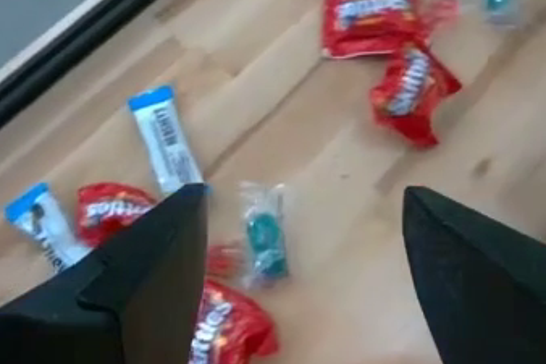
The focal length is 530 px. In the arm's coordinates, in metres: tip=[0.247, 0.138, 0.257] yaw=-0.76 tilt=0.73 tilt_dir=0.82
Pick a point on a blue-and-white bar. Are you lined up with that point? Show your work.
Blue-and-white bar: pixel (162, 138)
Where the gripper would land, going straight down: (279, 290)
Offset right in the picture ~ -0.084 m
Offset up in the picture ~ 0.104 m
Picture right, in the arm's axes = (cos(yaw), sin(yaw)) = (cos(-0.76), sin(-0.76)) = (0.725, -0.689)
Picture up, in the arm's axes = (-sin(yaw), cos(yaw)) = (0.689, 0.725)
Move = offset right * picture right + offset up * picture up = -0.084 * (0.725, -0.689) + 0.104 * (0.689, 0.725) = (0.011, 0.133) m
Goal = tip + move = (0.247, 0.138) + (0.011, 0.133) = (0.258, 0.271) m
Distance to move = sqrt(0.011**2 + 0.133**2) = 0.133 m
Lined up (within 0.02 m)? 0.133 >= 0.02, so no
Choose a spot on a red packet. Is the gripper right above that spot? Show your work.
Red packet: pixel (113, 211)
Where the gripper would land, going straight down: (279, 290)
Offset right in the picture ~ -0.110 m
Offset up in the picture ~ 0.047 m
Picture right, in the arm's axes = (cos(yaw), sin(yaw)) = (cos(-0.76), sin(-0.76)) = (0.725, -0.689)
Picture up, in the arm's axes = (-sin(yaw), cos(yaw)) = (0.689, 0.725)
Move = offset right * picture right + offset up * picture up = -0.110 * (0.725, -0.689) + 0.047 * (0.689, 0.725) = (-0.047, 0.110) m
Goal = tip + move = (0.247, 0.138) + (-0.047, 0.110) = (0.200, 0.248) m
Distance to move = sqrt((-0.047)**2 + 0.110**2) = 0.120 m
Lined up (within 0.02 m)? 0.120 >= 0.02, so no
